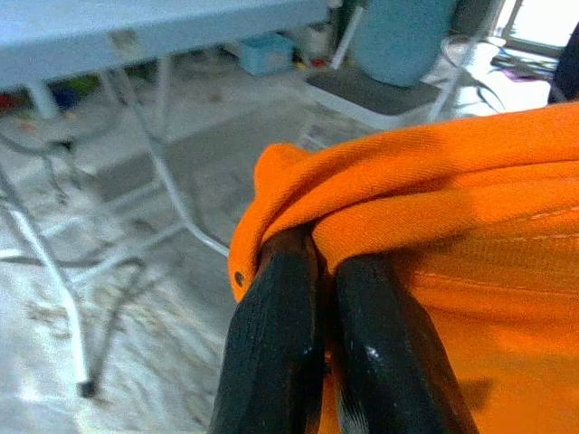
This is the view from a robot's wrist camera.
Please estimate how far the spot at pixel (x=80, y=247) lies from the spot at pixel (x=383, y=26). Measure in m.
Best guess: 1.109m.

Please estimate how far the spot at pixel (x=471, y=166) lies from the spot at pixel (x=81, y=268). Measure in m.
Best guess: 1.134m.

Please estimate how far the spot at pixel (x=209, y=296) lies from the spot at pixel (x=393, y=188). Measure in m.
Best guess: 0.943m.

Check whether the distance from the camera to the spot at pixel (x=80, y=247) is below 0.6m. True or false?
False.

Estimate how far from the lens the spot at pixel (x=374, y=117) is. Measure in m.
Maybe 0.965m.

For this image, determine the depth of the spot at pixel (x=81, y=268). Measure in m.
Estimated at 1.015m.

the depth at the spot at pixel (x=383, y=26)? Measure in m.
That's 1.078m.

